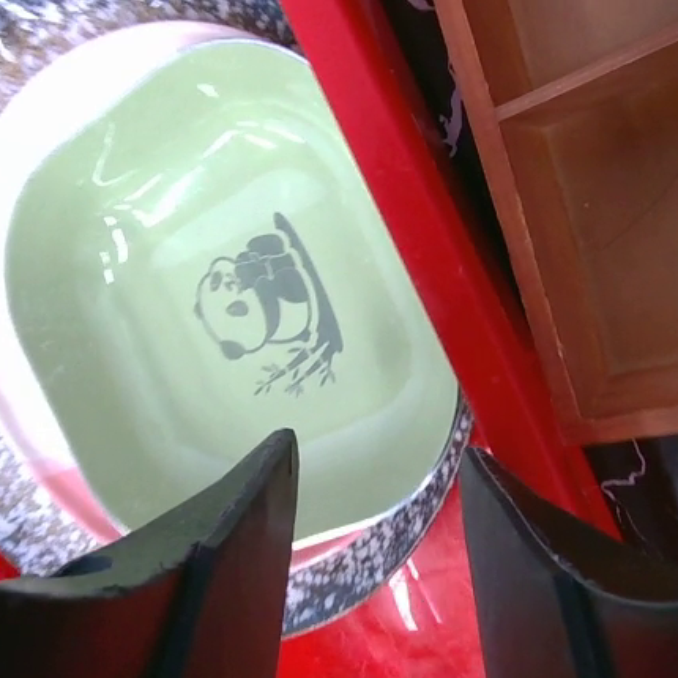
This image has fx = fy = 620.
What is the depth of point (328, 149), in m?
0.182
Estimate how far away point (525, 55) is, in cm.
18.7
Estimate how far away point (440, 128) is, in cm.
20.5
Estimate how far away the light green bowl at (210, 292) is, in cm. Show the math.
Real span ≈ 15.4 cm
Edges: (116, 104), (322, 537)
Apparent span = √((322 - 116)² + (537 - 104)²) = 480 px
Distance = focal length × real span / apparent span = 620 × 15.4 / 480 = 19.9 cm
